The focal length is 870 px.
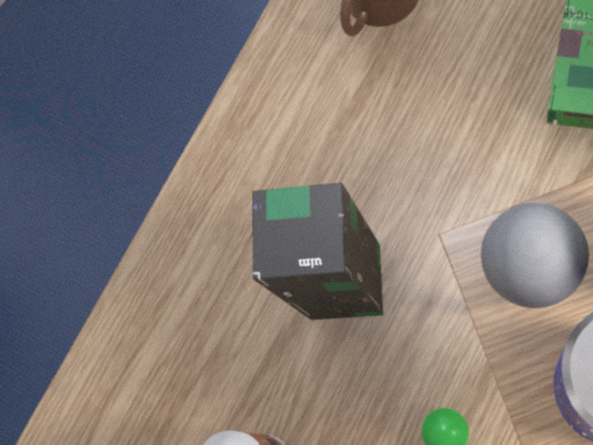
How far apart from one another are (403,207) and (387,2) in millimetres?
208

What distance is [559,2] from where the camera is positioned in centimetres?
87.8

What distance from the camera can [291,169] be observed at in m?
0.900

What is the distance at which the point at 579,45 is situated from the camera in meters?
0.823

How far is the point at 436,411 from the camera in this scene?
772mm

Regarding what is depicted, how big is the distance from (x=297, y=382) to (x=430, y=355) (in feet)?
0.428

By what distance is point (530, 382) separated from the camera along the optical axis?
557mm

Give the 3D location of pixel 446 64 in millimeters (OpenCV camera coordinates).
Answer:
(154, -162, 890)

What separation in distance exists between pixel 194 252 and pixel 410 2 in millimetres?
342

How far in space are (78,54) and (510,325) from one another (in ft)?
5.426

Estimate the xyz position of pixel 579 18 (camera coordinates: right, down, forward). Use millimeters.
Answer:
(273, -197, 830)

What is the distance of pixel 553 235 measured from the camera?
515mm

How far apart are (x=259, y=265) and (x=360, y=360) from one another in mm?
214

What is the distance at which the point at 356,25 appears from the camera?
2.921ft

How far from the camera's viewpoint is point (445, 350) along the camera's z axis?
815mm

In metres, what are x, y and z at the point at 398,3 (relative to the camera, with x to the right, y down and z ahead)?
(0.104, -0.223, 0.883)

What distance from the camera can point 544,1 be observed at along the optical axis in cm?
88.2

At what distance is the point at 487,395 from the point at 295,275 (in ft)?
0.836
